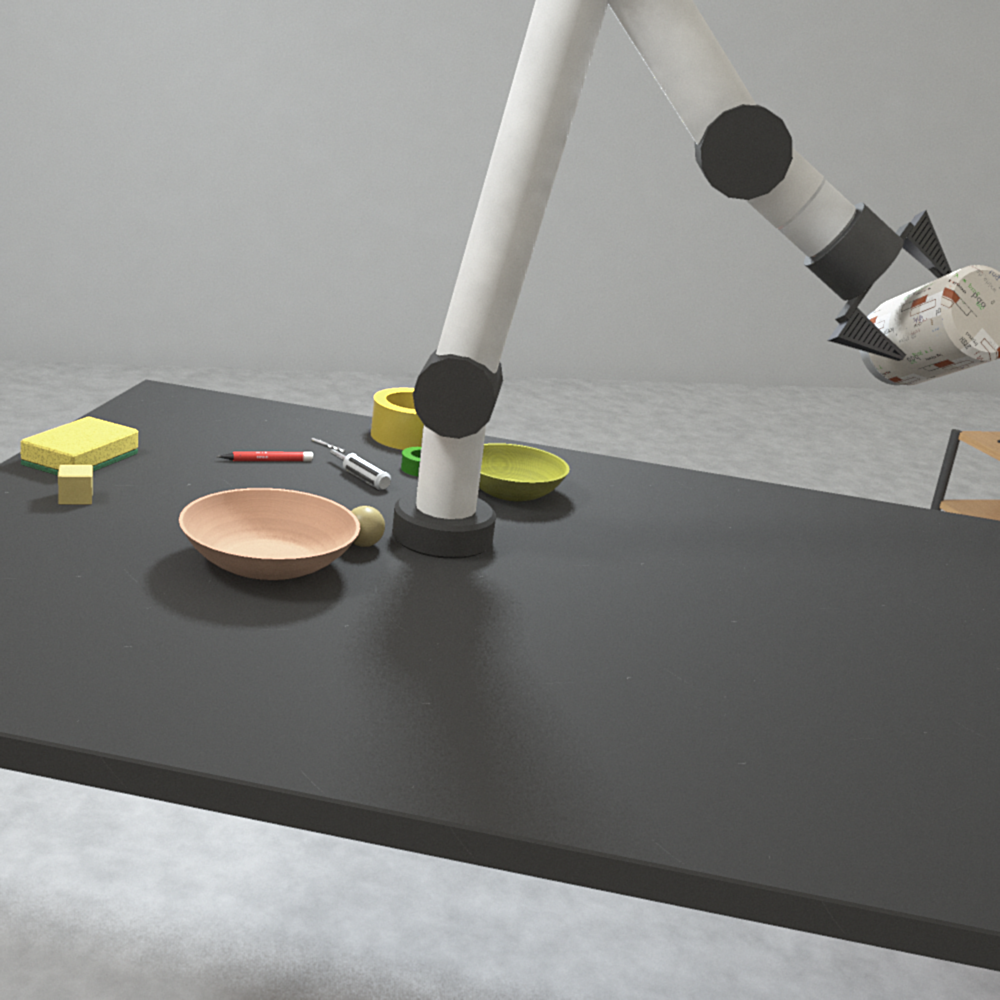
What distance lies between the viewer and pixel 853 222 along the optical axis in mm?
1048

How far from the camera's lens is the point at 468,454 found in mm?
1158

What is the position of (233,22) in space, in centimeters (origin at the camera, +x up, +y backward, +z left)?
(158.5, -397.2, 88.4)

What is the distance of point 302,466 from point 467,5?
3.280 meters

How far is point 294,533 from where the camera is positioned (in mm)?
1162

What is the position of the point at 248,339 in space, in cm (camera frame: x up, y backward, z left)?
(58.9, -439.2, 92.3)

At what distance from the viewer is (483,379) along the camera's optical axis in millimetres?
1111

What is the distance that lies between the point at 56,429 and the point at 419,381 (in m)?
0.445

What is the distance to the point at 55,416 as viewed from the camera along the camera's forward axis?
3.699m

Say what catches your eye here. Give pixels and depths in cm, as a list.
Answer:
- ball (368, 526): 115.4 cm
- sponge (79, 445): 126.1 cm

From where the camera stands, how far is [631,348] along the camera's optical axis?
487.3 centimetres

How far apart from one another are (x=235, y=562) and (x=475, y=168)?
11.806ft

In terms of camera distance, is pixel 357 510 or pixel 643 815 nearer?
pixel 643 815

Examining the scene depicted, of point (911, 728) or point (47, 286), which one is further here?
point (47, 286)

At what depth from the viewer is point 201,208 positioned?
13.674ft

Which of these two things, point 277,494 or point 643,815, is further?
point 277,494

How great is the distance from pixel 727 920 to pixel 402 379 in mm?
2959

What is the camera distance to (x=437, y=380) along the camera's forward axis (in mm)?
1115
